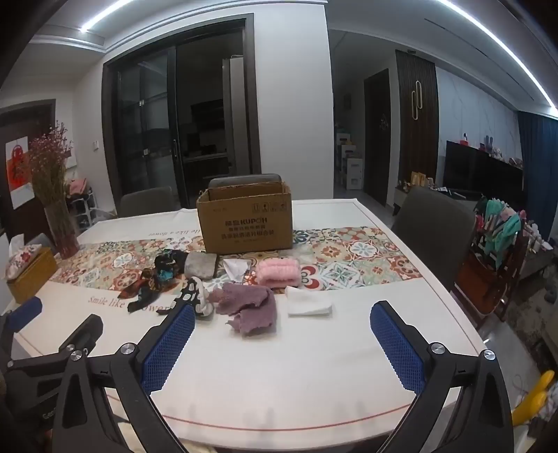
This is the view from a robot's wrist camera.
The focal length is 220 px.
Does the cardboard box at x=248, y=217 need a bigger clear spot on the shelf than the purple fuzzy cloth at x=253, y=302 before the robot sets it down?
yes
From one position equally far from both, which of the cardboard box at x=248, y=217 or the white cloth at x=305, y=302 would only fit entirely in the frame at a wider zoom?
the cardboard box
